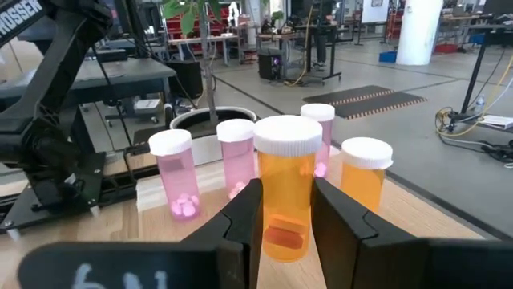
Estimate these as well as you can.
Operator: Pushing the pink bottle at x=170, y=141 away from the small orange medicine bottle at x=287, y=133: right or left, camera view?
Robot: Left.
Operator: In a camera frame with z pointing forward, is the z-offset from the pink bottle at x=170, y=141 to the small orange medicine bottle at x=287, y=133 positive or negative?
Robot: Negative.
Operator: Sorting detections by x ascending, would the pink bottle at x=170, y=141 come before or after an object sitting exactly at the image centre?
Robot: Before.
